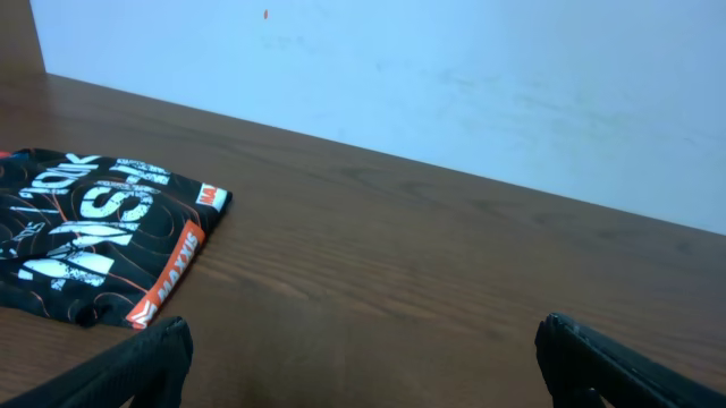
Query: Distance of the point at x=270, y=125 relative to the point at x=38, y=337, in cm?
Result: About 43.4 centimeters
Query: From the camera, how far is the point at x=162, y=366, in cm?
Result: About 8.3 centimeters
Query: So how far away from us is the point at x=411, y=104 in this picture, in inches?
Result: About 22.5 inches
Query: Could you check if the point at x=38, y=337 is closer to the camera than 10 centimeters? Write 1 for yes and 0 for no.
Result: 0
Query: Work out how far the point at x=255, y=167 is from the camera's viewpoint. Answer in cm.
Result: About 48.4 centimeters
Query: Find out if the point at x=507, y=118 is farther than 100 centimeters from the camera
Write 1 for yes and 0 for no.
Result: 0
